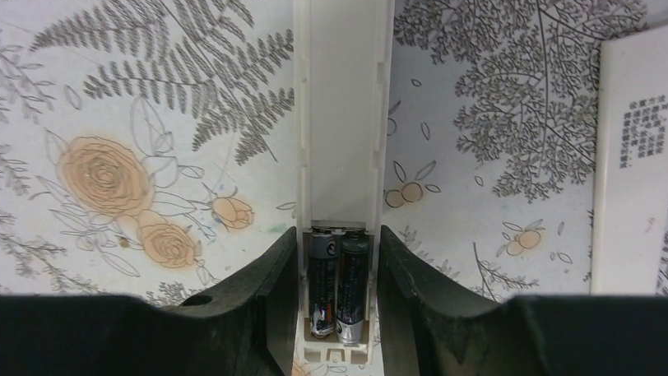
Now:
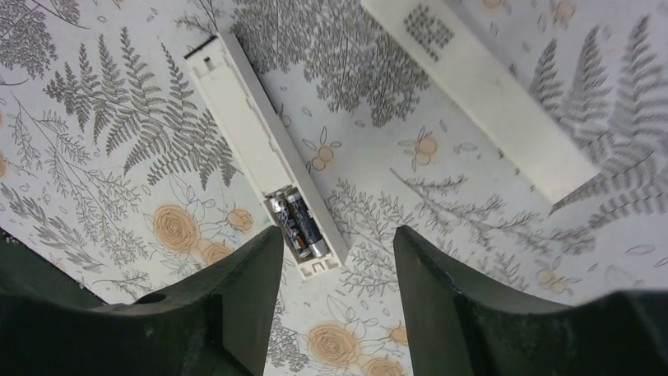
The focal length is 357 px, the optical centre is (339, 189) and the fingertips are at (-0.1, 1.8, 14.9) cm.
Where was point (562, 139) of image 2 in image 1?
[648, 291]
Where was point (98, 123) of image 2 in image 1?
out of view
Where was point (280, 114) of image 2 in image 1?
[388, 114]
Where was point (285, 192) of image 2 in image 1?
[347, 235]
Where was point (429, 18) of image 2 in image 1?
[658, 118]
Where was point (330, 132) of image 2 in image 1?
[437, 171]
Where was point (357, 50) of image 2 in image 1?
[544, 96]
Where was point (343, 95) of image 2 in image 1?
[485, 139]
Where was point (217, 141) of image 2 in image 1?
[259, 95]
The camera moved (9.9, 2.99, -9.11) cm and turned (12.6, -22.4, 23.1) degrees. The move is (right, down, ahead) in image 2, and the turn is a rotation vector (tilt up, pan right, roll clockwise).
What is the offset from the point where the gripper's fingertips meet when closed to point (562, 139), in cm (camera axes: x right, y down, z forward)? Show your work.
Match in image 1: (648, 291)
Lens distortion: small
With the camera's turn undone = (648, 291) rotated by (-12.6, 22.4, -23.1) degrees = (1158, 204)
Disparity in x = 1158 - 562 = 596 px
Pixels from centre = 1158 - 339 = 819 px
Depth = (focal length * move right - pixels from centre * move ahead) / disparity = (357 * 9.9 - 819 * (-9.11)) / 596 = (3534.3 - (-7461.09)) / 596 = 10995.39 / 596 = 18.4 cm
Right of the camera: about 11.6 cm
Down from the camera: about -2.7 cm
Offset = (right, down, depth) - fingertips = (11.6, -2.7, 18.4) - (-0.1, 1.8, 14.9) = (11.7, -4.5, 3.5) cm
Between the fingers? no
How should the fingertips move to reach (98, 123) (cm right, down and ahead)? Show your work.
Match in image 1: out of view, so can't triangulate
Depth by eye: about 25.5 cm
Right of the camera: about -17.5 cm
Down from the camera: about -4.8 cm
Offset = (right, down, depth) - fingertips = (-17.5, -4.8, 25.5) - (-0.1, 1.8, 14.9) = (-17.4, -6.6, 10.6) cm
Between the fingers? no
